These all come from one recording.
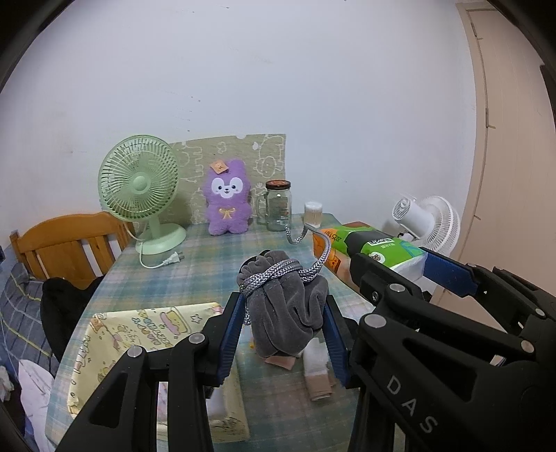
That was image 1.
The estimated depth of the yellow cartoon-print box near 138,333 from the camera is 228 millimetres.
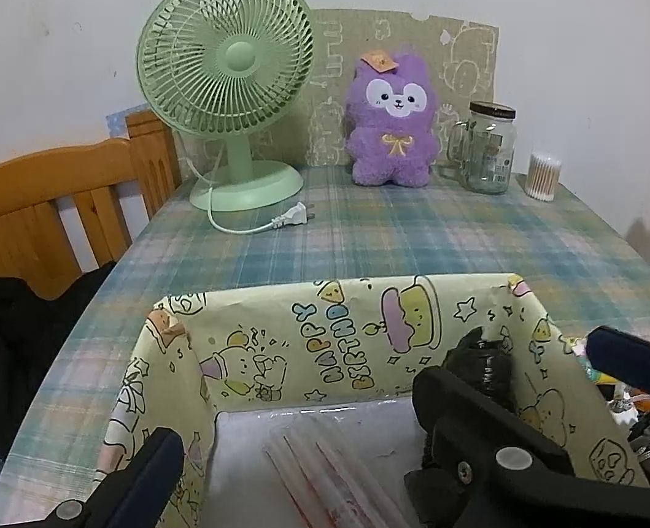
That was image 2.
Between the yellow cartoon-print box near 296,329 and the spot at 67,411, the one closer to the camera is the yellow cartoon-print box near 296,329.
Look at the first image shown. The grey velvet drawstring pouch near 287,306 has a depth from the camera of 105 millimetres.
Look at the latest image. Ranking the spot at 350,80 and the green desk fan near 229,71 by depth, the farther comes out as the spot at 350,80.
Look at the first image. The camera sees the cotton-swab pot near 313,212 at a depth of 629 millimetres.
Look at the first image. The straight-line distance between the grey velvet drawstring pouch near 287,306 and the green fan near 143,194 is 473 millimetres.
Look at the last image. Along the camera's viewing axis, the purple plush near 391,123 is 520 millimetres out.
